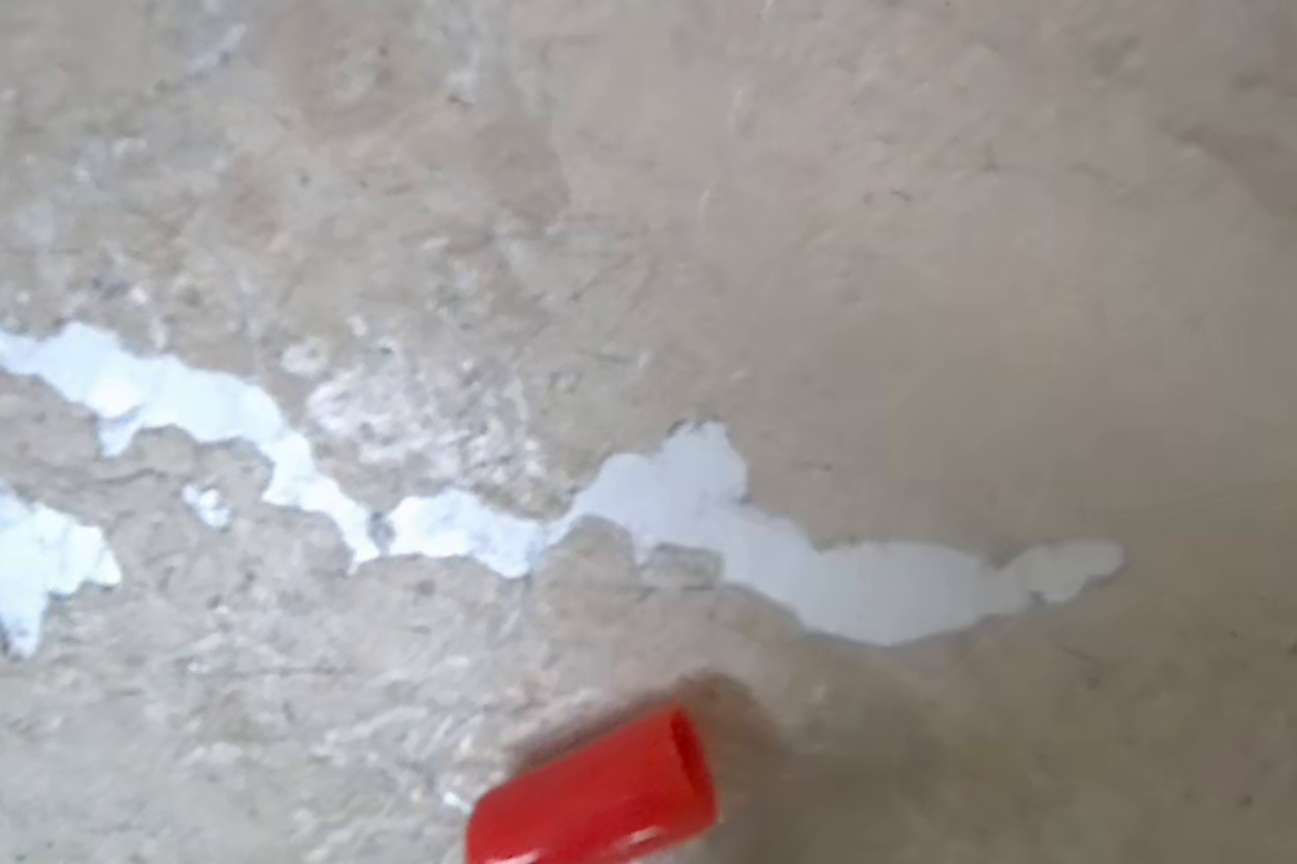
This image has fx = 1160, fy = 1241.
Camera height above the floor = 10.8 centimetres
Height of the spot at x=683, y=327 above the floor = 0.0 centimetres
